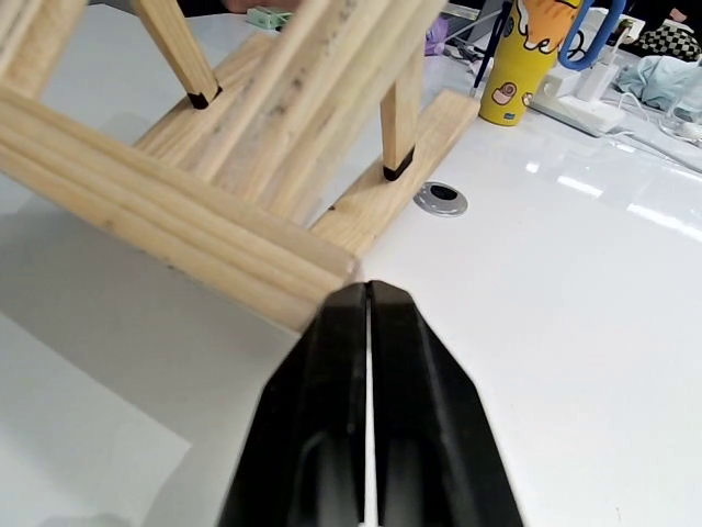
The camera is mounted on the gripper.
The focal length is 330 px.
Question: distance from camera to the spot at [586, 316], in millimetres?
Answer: approx. 261 mm

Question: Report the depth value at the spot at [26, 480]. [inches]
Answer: approx. 5.7 in

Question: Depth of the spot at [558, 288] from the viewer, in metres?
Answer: approx. 0.278 m

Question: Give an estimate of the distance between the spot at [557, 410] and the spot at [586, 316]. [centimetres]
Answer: approx. 9.7 cm

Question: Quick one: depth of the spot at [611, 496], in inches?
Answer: approx. 6.8 in

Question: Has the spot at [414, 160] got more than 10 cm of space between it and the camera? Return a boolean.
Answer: true

